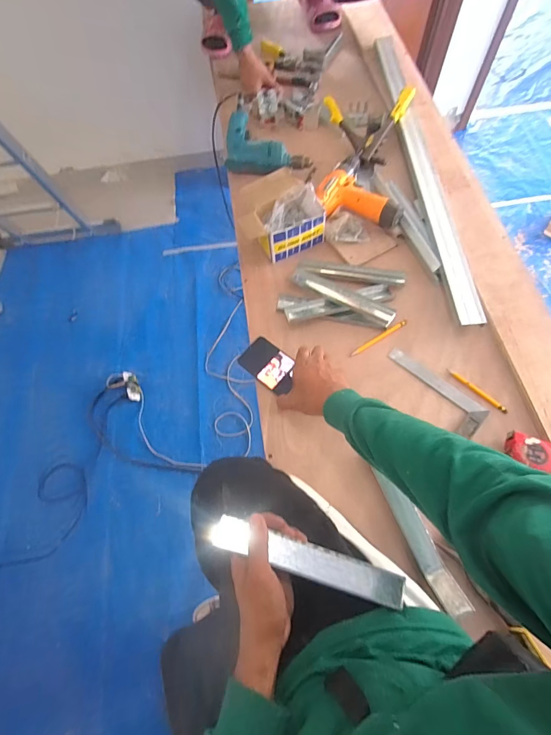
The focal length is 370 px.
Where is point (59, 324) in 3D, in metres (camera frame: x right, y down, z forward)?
(-0.888, -0.178, 1.522)

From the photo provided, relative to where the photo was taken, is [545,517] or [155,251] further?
[155,251]

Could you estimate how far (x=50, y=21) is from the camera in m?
1.48

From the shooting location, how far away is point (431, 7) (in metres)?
1.48

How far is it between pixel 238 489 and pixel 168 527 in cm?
82.8

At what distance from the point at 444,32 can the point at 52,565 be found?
247.1 centimetres

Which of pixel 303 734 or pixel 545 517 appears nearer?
pixel 545 517

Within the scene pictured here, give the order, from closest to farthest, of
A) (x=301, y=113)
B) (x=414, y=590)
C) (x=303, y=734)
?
(x=303, y=734) < (x=414, y=590) < (x=301, y=113)

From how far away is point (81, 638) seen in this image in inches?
43.44

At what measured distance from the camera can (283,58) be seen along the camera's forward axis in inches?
42.77

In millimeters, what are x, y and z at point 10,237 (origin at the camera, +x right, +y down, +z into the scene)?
(-1170, -571, 1630)

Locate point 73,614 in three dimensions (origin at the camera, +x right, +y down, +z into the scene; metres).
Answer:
(-0.615, 0.753, 1.128)

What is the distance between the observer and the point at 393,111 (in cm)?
92.2

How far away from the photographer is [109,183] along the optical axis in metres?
1.82

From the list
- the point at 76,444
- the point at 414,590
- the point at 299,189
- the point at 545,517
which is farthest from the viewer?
the point at 76,444

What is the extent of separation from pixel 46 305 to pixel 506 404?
167.2 cm

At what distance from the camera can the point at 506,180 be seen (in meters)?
1.76

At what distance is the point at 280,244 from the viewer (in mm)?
779

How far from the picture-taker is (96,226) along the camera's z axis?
5.384 ft

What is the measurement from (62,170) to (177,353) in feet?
3.57

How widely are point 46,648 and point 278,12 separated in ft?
6.98

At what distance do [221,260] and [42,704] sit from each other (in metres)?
1.60

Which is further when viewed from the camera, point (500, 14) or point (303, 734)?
point (500, 14)
